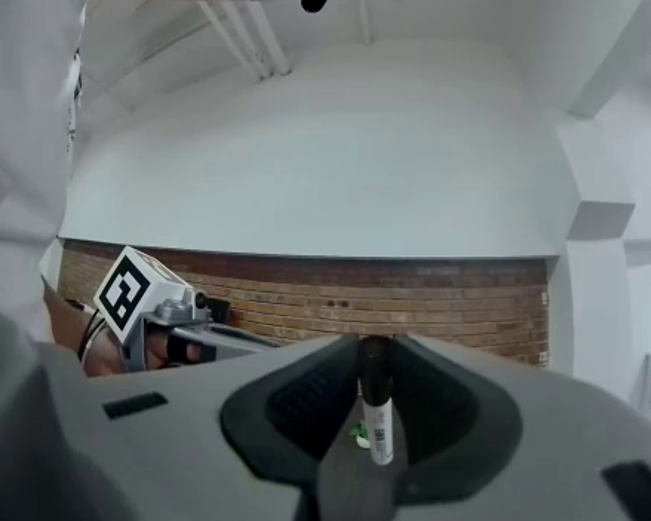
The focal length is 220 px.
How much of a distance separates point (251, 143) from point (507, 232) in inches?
62.02

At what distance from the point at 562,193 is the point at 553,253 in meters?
0.28

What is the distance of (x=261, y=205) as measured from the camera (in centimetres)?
122.9

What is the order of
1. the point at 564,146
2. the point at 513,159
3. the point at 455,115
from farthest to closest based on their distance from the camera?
the point at 455,115 → the point at 513,159 → the point at 564,146

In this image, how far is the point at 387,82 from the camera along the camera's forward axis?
3.651ft

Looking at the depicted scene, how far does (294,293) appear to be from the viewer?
1243 millimetres

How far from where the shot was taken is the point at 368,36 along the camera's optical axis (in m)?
1.16

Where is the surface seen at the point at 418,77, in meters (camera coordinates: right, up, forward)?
(0.551, 1.155, 1.052)

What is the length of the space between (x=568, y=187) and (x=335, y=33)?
1.91 m

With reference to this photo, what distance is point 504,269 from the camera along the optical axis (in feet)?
2.96

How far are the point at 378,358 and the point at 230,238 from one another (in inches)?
51.19

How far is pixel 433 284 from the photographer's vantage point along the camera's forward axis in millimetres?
1016

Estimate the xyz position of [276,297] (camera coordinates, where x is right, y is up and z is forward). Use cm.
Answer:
(-27.3, -20.7, 127.4)

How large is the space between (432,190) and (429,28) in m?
1.39

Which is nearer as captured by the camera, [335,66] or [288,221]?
[288,221]

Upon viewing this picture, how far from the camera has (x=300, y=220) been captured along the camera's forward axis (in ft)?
3.73

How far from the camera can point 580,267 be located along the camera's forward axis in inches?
24.30

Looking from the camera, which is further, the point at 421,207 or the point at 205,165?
the point at 205,165

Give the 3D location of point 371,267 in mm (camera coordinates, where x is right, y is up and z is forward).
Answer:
(231, -40, 1128)

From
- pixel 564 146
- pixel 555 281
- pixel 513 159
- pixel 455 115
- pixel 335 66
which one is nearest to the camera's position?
pixel 564 146

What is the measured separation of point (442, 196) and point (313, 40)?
1683 mm

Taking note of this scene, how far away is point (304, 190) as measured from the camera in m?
1.16
